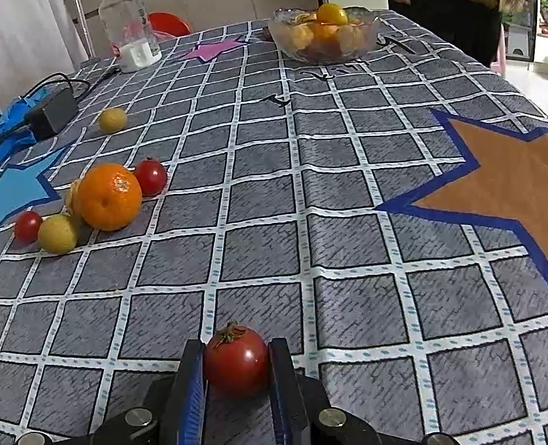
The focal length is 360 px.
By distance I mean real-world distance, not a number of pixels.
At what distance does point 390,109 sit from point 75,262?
24.4 centimetres

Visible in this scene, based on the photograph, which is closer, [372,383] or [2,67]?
[372,383]

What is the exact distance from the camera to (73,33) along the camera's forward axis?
1.284m

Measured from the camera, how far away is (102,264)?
17.9 cm

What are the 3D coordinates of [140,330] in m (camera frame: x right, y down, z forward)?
(-0.059, 0.047, 0.144)

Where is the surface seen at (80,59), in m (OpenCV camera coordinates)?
(-0.881, -0.798, 1.372)

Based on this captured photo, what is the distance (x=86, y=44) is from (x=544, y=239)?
5.771ft

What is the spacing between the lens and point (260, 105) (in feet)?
0.944

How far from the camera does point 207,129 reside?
0.892 feet

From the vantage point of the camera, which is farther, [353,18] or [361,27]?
[353,18]

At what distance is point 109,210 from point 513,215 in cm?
21.9

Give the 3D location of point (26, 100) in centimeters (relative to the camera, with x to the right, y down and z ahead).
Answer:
(-37.5, -20.3, 43.2)

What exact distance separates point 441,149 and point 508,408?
0.160m

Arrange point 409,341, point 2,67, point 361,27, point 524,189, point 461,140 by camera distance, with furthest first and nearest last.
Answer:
point 2,67, point 361,27, point 461,140, point 524,189, point 409,341

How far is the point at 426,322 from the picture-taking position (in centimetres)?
12.9

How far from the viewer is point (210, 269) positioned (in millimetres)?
165

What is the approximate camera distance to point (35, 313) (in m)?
0.159

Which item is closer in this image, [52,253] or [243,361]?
[243,361]

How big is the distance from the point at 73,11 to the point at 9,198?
4.939 ft

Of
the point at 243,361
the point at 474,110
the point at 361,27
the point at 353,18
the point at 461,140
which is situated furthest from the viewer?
the point at 353,18

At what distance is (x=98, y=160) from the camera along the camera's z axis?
0.274m

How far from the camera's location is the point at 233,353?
10.2 centimetres
